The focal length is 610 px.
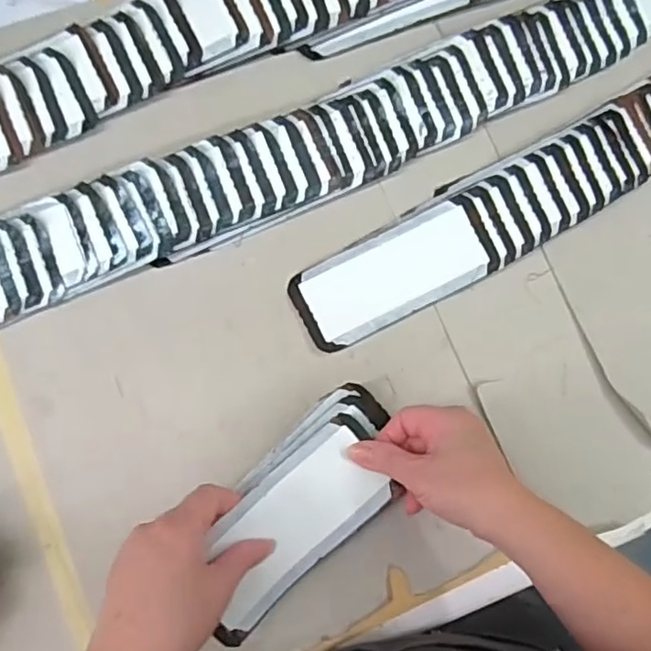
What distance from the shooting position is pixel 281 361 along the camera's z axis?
0.49 meters

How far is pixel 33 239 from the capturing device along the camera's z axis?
1.618 feet

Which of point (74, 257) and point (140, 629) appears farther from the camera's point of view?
point (74, 257)

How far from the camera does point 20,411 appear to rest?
0.48 metres

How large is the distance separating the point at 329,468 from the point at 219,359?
0.13m

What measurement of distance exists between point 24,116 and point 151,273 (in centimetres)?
15.6

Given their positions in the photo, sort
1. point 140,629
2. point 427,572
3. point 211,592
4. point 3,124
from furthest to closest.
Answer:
point 3,124, point 427,572, point 211,592, point 140,629

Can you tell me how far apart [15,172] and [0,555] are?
0.29 m

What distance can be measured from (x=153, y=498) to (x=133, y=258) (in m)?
0.18

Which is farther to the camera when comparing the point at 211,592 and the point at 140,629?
the point at 211,592

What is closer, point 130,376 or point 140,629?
point 140,629

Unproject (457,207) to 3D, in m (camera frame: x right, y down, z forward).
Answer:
(0.109, -0.096, 0.498)

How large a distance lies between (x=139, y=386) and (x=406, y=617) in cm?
27.3

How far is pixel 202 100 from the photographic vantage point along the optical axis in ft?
1.69

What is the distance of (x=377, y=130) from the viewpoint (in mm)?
506

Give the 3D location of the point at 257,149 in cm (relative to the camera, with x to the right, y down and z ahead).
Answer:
(-5.1, -13.8, 49.9)

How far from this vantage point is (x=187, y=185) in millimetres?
496

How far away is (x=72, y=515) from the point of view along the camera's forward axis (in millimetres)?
463

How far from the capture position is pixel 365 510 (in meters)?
0.43

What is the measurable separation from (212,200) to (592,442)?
36.4 centimetres

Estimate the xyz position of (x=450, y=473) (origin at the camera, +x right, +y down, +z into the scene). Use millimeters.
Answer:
(83, 98, 393)

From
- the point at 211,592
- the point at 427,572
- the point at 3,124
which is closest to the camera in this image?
the point at 211,592

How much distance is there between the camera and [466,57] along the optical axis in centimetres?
51.2
